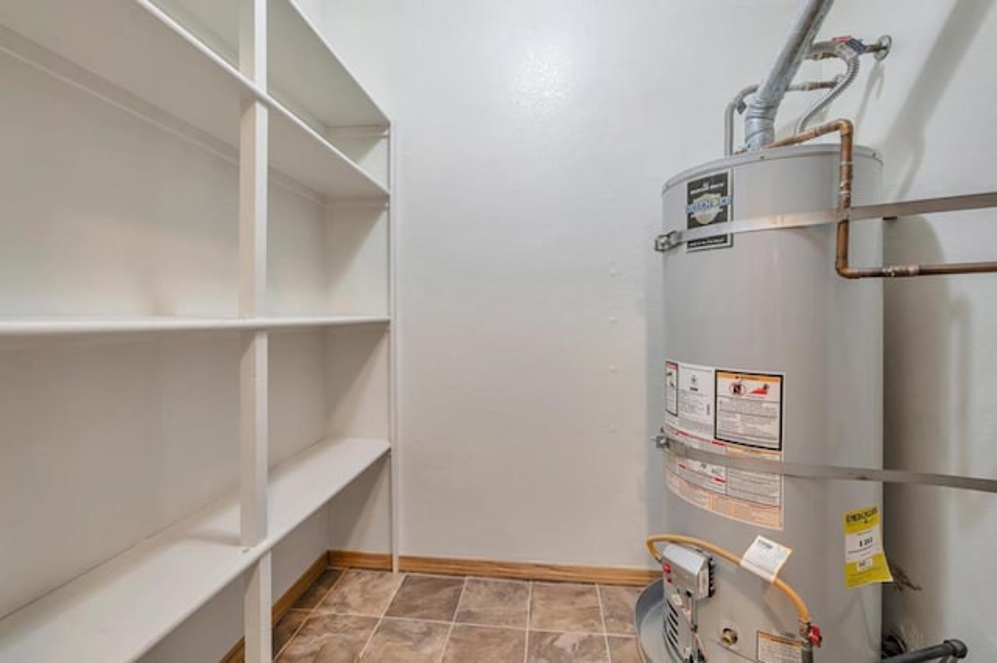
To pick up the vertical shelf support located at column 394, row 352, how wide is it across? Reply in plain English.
For the vertical shelf support located at column 394, row 352, the width is 3.5 centimeters.
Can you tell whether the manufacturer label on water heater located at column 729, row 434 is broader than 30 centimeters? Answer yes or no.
yes
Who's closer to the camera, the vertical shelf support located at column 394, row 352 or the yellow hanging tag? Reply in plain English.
Comparing the vertical shelf support located at column 394, row 352 with the yellow hanging tag, the nearer to the camera is the yellow hanging tag.
